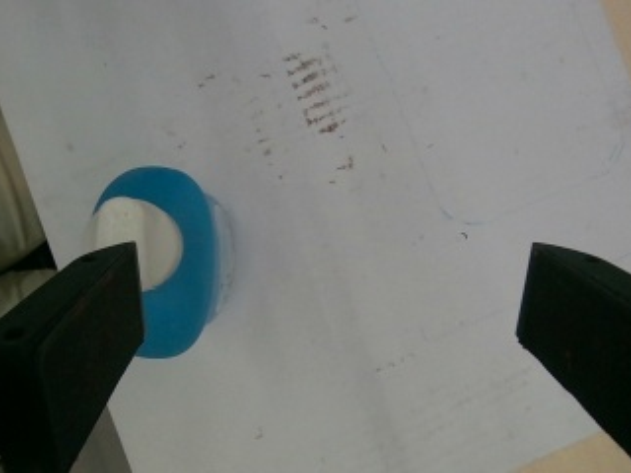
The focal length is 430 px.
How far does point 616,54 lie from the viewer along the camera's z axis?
396mm

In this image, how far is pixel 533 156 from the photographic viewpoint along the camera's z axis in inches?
14.92

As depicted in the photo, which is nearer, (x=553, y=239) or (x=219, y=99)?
(x=219, y=99)

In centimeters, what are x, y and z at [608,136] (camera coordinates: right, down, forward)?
(25.5, -8.7, 38.9)

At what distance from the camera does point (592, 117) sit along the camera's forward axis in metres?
0.389

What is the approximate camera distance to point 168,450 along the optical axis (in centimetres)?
32.7

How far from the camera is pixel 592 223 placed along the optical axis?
38.1 centimetres

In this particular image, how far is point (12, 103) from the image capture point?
0.324 meters

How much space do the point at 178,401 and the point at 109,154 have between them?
0.670 ft

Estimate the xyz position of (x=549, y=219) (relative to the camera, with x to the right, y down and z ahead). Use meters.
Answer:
(0.198, -0.014, 0.377)

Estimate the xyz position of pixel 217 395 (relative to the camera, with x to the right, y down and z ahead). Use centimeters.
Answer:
(-7.8, 12.6, 33.4)

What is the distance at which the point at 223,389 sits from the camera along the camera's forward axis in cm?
33.5

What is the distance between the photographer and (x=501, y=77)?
380mm

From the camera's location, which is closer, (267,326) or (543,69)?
(267,326)

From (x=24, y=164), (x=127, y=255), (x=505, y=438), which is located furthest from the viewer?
(x=505, y=438)

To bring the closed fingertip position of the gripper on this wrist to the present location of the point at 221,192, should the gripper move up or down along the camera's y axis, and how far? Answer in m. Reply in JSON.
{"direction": "up", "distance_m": 0.044}

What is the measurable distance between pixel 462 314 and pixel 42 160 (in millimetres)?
362

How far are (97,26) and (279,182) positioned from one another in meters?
0.195

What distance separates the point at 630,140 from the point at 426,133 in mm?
183

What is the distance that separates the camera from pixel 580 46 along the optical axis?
0.392 metres

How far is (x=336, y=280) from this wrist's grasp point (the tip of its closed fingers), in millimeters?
240

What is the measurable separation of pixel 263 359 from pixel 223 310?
5.1cm

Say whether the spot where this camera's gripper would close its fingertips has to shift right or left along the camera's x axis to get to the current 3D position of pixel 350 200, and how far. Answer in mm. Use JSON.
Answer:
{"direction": "right", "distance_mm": 26}

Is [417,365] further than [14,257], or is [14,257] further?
[14,257]

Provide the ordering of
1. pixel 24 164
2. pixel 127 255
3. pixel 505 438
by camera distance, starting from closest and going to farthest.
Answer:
1. pixel 127 255
2. pixel 24 164
3. pixel 505 438

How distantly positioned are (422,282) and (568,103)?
20.6 cm

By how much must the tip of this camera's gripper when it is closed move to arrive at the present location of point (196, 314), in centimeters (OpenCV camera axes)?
(-5.3, 2.5, 6.8)
